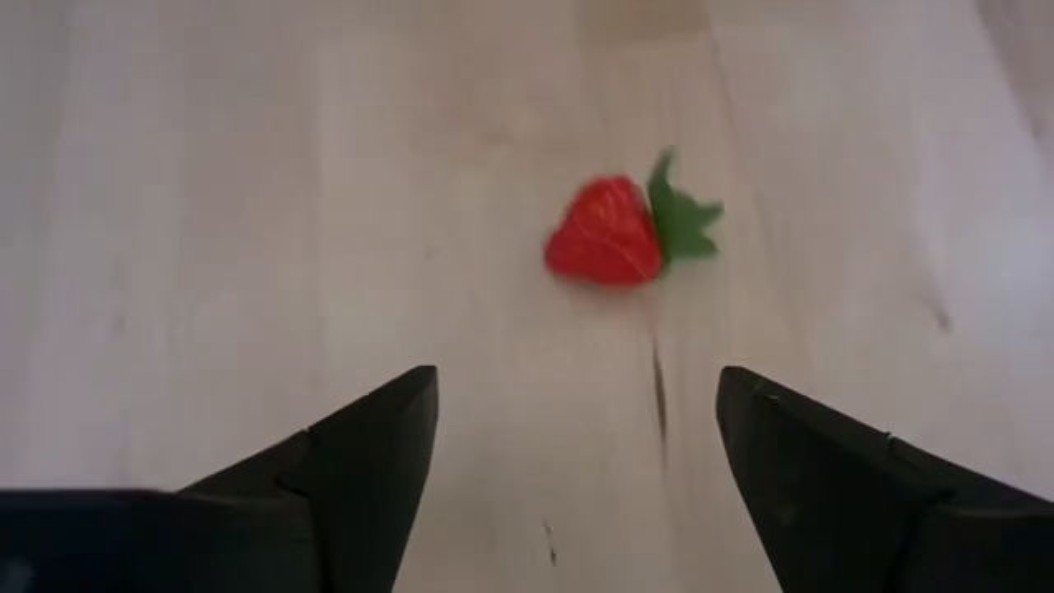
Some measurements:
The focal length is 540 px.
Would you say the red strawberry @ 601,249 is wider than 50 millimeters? No.
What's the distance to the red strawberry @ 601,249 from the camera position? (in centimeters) 14.0 centimeters.
